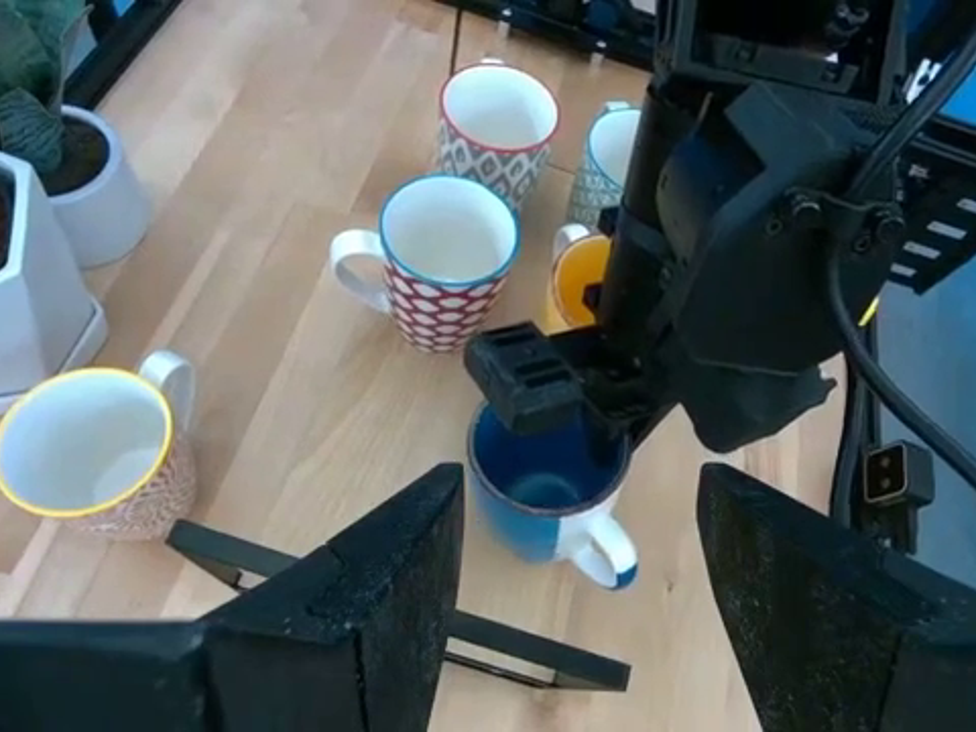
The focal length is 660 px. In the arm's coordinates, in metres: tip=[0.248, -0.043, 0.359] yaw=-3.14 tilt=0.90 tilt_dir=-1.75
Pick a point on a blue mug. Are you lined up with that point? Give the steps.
Blue mug: pixel (545, 480)
Going straight down, the gripper lands at: (409, 685)
Error right in the image: about 0.063 m
Error up in the image: about 0.104 m
Image right, in the arm's axes = (cos(yaw), sin(yaw)) = (cos(-3.14), sin(-3.14)) = (-1.000, -0.002)
Image up, in the arm's axes = (-sin(yaw), cos(yaw)) = (0.002, -1.000)
Move = error right * image right + error up * image up = 0.063 * (-1.000, -0.002) + 0.104 * (0.002, -1.000) = (-0.063, -0.104) m
Goal = tip + move = (0.248, -0.043) + (-0.063, -0.104) = (0.185, -0.147) m
Distance to move = sqrt((-0.063)^2 + (-0.104)^2) = 0.122 m
Lined up (within 0.02 m)? 0.122 >= 0.02, so no
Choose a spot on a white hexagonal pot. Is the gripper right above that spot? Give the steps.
White hexagonal pot: pixel (13, 328)
Going straight down, the gripper lands at: (409, 685)
Error right in the image: about -0.251 m
Error up in the image: about 0.173 m
Image right, in the arm's axes = (cos(yaw), sin(yaw)) = (cos(-3.14), sin(-3.14)) = (-1.000, -0.002)
Image up, in the arm's axes = (-sin(yaw), cos(yaw)) = (0.002, -1.000)
Move = error right * image right + error up * image up = -0.251 * (-1.000, -0.002) + 0.173 * (0.002, -1.000) = (0.251, -0.172) m
Goal = tip + move = (0.248, -0.043) + (0.251, -0.172) = (0.499, -0.215) m
Distance to move = sqrt(0.251^2 + (-0.172)^2) = 0.304 m
Lined up (within 0.02 m)? 0.304 >= 0.02, so no
